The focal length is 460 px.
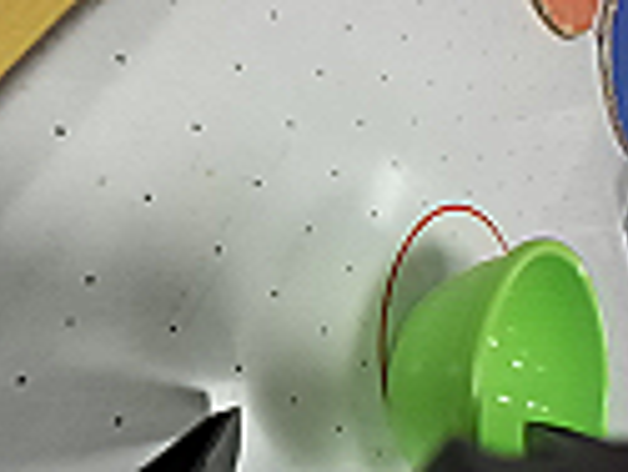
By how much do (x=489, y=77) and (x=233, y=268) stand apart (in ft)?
0.647

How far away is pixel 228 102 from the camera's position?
0.460ft

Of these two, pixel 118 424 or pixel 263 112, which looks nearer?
pixel 118 424

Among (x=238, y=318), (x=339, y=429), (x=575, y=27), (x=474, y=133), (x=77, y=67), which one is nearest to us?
(x=77, y=67)

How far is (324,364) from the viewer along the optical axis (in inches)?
6.37

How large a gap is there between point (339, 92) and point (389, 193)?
0.046m

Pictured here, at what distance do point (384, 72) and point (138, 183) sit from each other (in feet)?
0.389

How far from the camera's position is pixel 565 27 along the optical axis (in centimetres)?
31.7

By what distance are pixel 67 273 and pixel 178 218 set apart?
3.2 cm

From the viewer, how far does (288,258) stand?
0.502 ft

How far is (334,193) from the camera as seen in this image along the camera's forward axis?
16.9cm

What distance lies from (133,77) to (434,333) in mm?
116

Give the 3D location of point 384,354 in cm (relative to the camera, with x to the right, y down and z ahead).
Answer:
(2.8, 4.7, 18.4)

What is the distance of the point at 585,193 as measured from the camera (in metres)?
0.350

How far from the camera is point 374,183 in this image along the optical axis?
184mm

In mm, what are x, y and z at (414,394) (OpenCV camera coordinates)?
(31, 50, 144)

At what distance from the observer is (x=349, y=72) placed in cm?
17.7

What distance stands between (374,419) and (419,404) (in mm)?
43

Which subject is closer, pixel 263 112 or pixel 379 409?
pixel 263 112

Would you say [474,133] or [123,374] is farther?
[474,133]

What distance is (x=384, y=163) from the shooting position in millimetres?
189

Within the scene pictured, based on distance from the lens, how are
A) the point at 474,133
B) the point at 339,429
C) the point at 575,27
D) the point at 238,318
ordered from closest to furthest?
the point at 238,318
the point at 339,429
the point at 474,133
the point at 575,27

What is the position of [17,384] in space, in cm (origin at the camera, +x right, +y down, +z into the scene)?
(-6.6, 3.3, 10.1)
